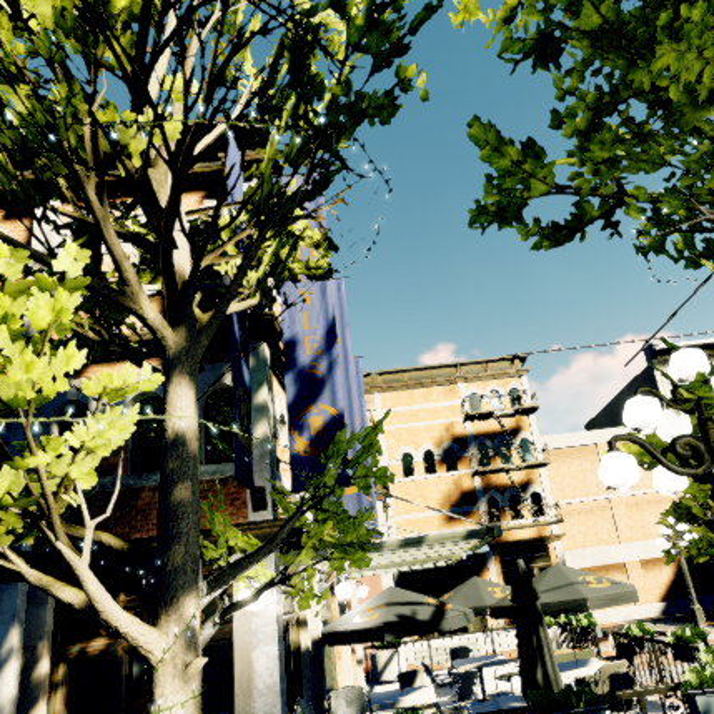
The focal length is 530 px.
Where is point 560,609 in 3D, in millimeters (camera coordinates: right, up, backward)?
(3283, -4105, -7843)

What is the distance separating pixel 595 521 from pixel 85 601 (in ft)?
83.1

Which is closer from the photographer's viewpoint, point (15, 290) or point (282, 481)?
point (15, 290)

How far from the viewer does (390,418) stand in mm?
24538

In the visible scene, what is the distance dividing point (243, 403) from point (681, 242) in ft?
18.4

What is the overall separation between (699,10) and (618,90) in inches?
22.3

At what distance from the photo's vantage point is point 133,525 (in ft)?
22.7

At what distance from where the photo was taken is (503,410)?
79.3 feet

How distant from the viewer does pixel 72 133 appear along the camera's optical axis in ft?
12.1

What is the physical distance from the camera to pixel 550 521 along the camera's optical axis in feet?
67.3

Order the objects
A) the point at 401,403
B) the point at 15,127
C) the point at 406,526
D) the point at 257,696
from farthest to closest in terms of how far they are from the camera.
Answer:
the point at 401,403, the point at 406,526, the point at 257,696, the point at 15,127

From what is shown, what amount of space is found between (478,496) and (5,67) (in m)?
21.7

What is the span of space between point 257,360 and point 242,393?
3.29 ft

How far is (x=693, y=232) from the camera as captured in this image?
17.9ft

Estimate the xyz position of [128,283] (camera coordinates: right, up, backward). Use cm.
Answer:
(-161, 48, -416)

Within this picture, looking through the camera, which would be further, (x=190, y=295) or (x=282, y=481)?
(x=282, y=481)

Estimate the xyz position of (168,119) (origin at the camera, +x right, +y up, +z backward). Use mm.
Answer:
(-1245, 1583, -4059)

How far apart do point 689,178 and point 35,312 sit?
405cm

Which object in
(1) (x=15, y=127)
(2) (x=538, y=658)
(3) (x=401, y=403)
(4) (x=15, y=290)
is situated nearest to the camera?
(4) (x=15, y=290)

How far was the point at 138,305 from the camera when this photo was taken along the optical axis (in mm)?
4231

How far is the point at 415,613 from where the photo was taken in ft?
26.5

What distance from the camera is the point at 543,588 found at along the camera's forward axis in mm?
8457

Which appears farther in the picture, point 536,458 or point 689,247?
point 536,458
